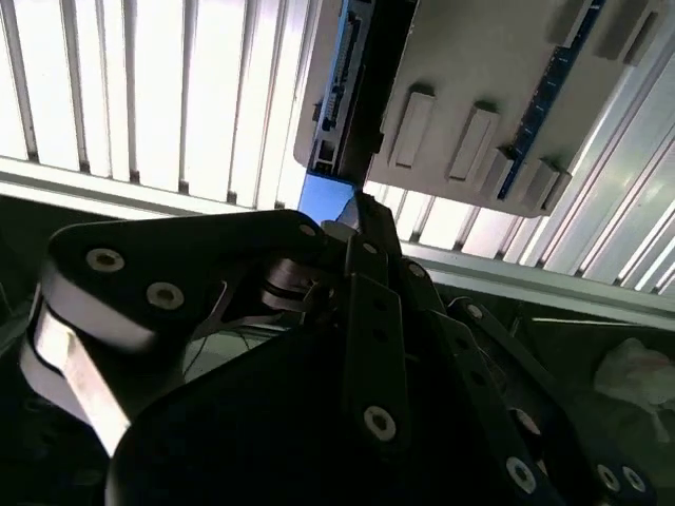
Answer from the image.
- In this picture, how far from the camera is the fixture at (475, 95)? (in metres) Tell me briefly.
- In this image, the depth of the fixture at (475, 95) is roughly 0.286 metres.
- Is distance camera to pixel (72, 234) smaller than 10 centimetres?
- yes
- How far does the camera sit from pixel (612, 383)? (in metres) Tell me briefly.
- Looking through the camera, pixel (612, 383) is about 1.313 metres away.
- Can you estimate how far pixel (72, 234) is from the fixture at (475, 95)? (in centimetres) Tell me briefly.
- Going straight from the fixture at (475, 95) to pixel (72, 234) covers 27.5 centimetres.
